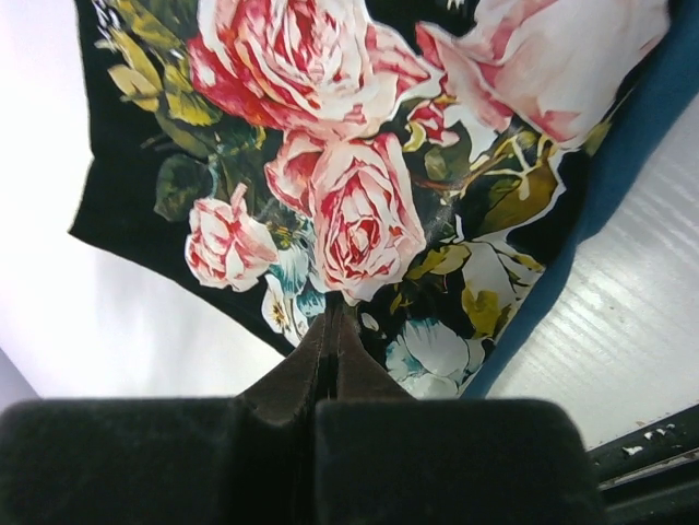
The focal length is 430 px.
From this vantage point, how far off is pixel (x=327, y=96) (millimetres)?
I'd estimate 138 mm.
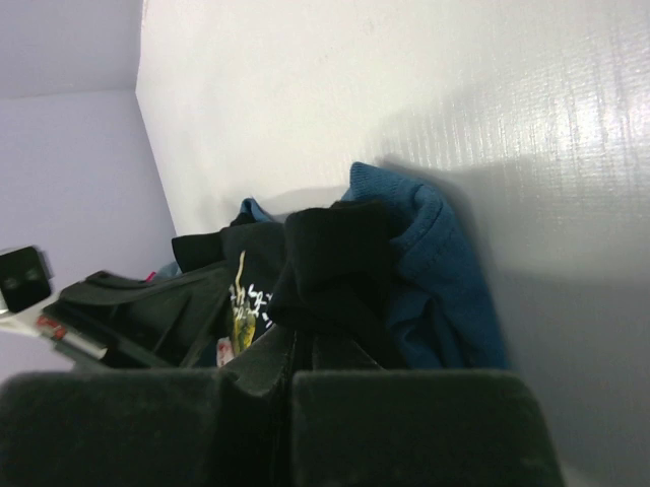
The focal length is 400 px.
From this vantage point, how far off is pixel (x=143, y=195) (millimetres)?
I'd estimate 775 mm.
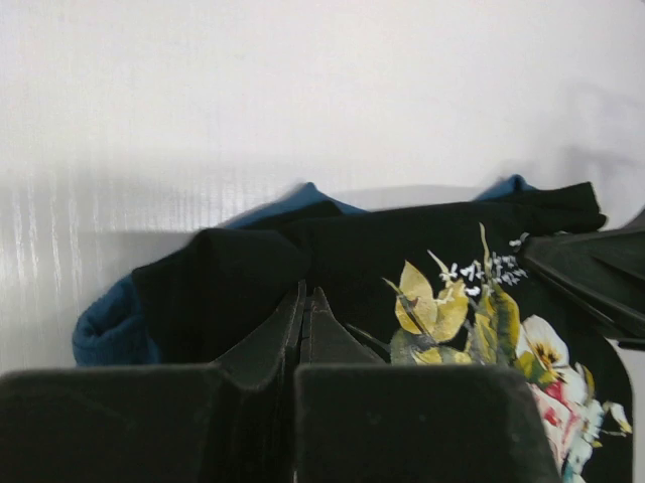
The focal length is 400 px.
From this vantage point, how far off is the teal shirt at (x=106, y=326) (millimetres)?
I'd estimate 123 mm.
